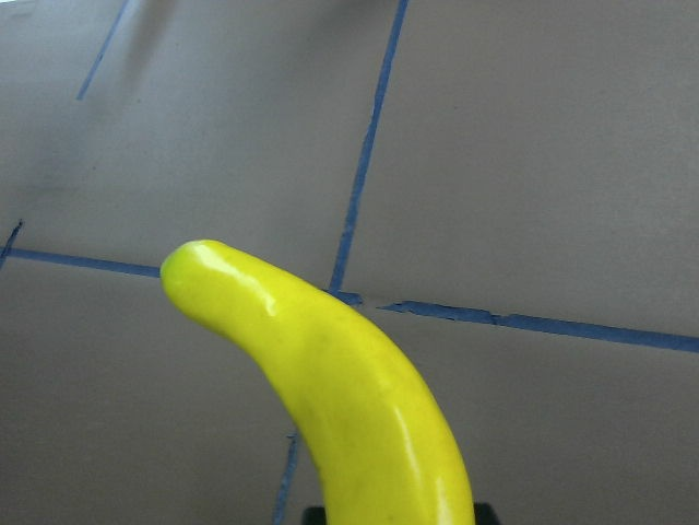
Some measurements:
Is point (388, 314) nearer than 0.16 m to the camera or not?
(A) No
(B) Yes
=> (A) No
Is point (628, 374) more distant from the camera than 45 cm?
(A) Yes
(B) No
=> (B) No
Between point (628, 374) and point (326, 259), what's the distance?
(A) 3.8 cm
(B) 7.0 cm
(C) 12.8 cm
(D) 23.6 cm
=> (D) 23.6 cm
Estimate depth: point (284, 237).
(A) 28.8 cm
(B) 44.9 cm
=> (B) 44.9 cm
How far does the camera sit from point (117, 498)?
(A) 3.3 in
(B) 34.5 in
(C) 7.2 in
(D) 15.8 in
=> (D) 15.8 in
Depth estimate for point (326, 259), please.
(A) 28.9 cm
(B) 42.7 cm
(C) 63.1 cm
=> (B) 42.7 cm
